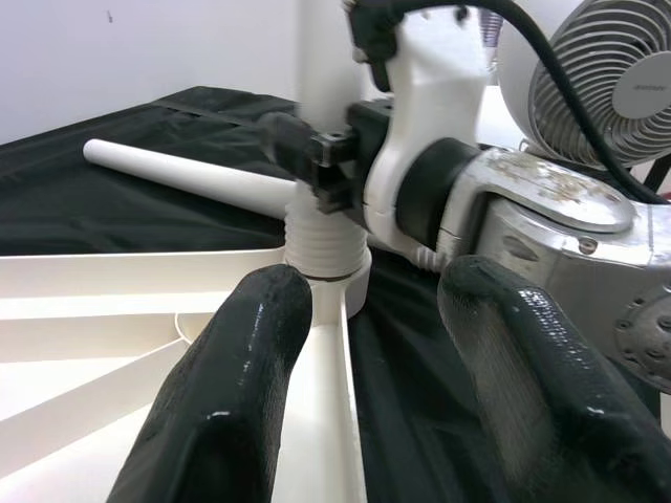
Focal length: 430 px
**Which has more distance from the camera: the spot at column 475, row 128 or the spot at column 346, row 268?**
The spot at column 346, row 268

**Which has more distance from the camera: the spot at column 413, row 112 or the spot at column 72, row 186?**
The spot at column 72, row 186

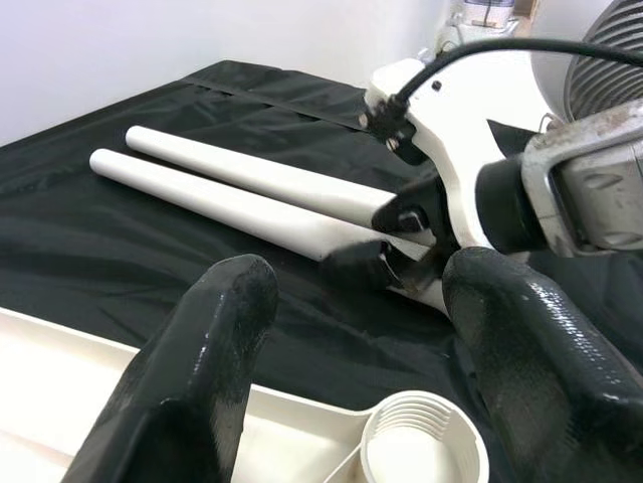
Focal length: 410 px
**Which has more distance from the camera: the spot at column 91, row 401 or the spot at column 23, row 191?**
The spot at column 23, row 191

**Which has more distance from the camera: the spot at column 44, row 286 or the spot at column 384, row 139?**
The spot at column 44, row 286

